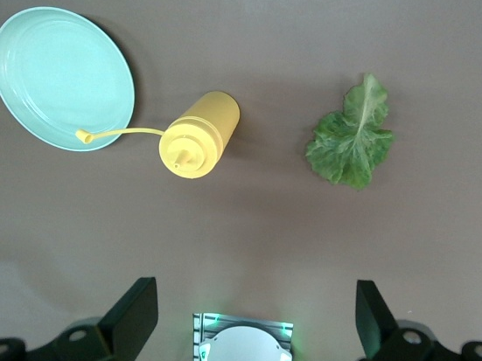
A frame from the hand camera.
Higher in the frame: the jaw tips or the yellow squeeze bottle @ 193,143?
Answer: The yellow squeeze bottle @ 193,143
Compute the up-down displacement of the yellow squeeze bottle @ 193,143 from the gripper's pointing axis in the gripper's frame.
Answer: 6.0 centimetres up
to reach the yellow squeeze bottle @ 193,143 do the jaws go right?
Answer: No
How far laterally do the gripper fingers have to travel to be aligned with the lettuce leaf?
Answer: 11.0 centimetres to the right
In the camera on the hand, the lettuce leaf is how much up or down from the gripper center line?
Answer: 5.0 centimetres up
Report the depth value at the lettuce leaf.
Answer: About 49.2 centimetres
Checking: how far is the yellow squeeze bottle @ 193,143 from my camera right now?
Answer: About 33.7 centimetres
